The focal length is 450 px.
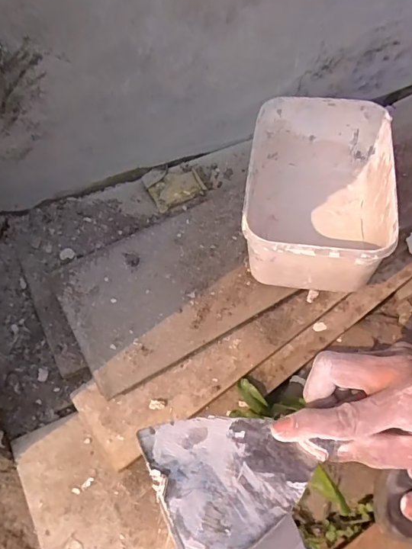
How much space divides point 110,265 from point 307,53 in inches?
13.57

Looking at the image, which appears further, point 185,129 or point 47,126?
point 185,129

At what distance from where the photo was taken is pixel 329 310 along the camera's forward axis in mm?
479

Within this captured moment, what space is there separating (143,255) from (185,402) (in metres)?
0.164

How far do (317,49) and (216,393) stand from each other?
0.417 meters

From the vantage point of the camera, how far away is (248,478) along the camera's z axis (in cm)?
25.7

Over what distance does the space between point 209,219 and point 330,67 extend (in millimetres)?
256

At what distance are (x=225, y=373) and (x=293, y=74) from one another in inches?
14.81

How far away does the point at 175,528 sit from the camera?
22.7 centimetres

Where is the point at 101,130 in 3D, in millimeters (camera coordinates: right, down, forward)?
(-117, -161, 505)

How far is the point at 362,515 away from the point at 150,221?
1.311 feet

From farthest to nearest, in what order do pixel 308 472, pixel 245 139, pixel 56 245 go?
1. pixel 245 139
2. pixel 56 245
3. pixel 308 472

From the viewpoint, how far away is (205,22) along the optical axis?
0.456m

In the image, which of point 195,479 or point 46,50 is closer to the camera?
point 195,479

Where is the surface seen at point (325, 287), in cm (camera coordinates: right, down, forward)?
(11.8, 1.3, 43.9)

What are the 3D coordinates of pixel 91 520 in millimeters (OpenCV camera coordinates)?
(-109, 237, 425)

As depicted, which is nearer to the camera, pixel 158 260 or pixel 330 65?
pixel 158 260

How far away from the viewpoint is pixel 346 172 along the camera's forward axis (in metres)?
0.533

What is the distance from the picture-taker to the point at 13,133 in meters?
0.461

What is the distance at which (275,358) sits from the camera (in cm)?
45.8

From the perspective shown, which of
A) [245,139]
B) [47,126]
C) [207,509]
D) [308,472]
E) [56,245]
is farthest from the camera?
[245,139]

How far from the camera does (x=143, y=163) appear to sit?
0.567 metres

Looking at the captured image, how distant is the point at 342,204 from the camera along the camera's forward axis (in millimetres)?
499
